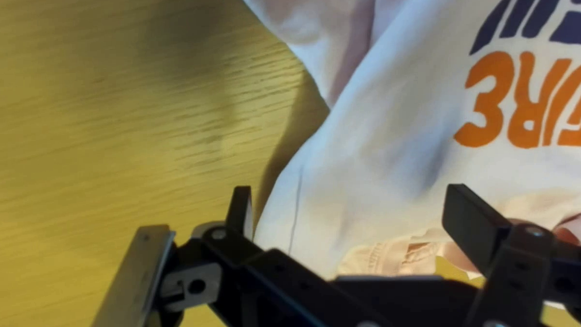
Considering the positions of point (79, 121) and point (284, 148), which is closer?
point (79, 121)

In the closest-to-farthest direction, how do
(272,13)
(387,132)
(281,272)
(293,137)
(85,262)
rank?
(281,272), (272,13), (387,132), (293,137), (85,262)

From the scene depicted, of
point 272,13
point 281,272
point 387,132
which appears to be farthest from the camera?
point 387,132

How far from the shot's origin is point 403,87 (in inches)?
5.95

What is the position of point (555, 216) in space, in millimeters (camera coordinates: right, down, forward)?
(148, 30, 200)

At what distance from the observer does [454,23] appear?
13.9 centimetres

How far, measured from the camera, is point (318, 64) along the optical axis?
0.156m

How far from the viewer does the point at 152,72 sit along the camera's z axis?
5.88 inches

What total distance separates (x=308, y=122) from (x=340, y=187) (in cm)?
3.6

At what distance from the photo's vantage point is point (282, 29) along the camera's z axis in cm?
14.4

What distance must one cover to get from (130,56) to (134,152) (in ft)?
0.159

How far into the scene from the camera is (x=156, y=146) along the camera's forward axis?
0.172 metres

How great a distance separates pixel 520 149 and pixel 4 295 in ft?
0.997

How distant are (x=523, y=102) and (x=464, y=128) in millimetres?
27

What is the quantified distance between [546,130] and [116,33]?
0.193 meters

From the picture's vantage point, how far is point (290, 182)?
0.605 feet

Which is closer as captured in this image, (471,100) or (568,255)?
(568,255)

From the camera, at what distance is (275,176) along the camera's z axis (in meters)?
0.199

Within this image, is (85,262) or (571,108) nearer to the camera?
(571,108)

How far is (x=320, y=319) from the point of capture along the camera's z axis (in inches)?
2.93

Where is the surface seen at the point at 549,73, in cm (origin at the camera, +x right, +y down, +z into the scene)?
(11.0, -3.8, 15.2)

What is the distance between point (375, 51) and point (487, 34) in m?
0.045

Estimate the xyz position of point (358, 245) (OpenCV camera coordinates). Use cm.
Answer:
(4.0, 4.8, 20.7)
